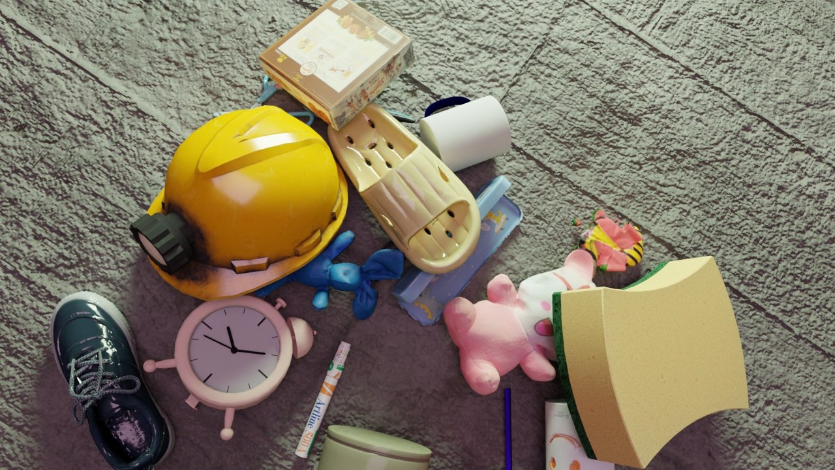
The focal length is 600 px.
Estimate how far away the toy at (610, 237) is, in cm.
80.8
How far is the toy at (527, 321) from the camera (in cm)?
75.7
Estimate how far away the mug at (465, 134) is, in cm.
79.4
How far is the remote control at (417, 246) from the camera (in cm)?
76.4
